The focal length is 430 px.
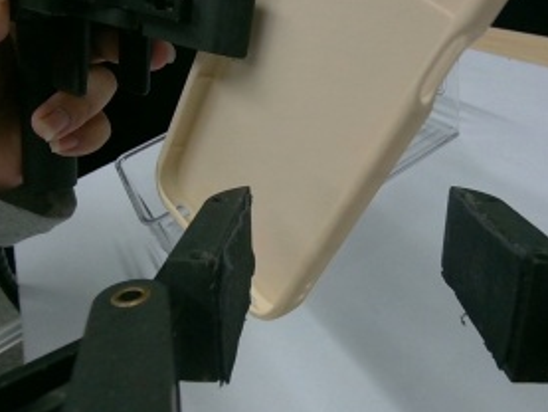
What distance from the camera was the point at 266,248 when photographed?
0.144 m

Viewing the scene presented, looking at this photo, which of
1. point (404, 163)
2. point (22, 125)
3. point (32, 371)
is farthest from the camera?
point (404, 163)

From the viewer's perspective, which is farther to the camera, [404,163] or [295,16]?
[404,163]

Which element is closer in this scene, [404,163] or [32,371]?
[32,371]

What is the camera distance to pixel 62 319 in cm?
32.5

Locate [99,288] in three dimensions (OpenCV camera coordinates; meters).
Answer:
(-0.130, 0.062, 0.338)

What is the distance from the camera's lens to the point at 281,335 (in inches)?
10.12

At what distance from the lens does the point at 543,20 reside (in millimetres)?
1316

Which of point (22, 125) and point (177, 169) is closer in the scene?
point (177, 169)

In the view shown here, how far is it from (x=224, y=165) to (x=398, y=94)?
0.072 m

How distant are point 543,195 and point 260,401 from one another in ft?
0.728

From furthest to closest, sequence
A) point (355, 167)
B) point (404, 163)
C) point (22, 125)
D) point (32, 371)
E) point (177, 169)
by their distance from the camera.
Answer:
point (404, 163), point (22, 125), point (177, 169), point (355, 167), point (32, 371)

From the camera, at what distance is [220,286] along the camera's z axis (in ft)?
0.241

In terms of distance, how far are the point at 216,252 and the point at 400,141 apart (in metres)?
0.058

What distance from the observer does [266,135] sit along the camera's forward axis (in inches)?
5.49

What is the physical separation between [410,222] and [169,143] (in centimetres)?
18.6

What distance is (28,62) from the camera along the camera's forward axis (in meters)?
0.188

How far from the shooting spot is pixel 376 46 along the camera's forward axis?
107mm

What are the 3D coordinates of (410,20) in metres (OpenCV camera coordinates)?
(0.033, -0.045, 0.100)

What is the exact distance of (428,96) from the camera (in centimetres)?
10.1

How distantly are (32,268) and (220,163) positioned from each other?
0.297 m

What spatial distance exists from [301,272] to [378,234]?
0.566 feet

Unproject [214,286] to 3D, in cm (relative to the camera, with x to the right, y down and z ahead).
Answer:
(-0.9, 1.3, 7.2)
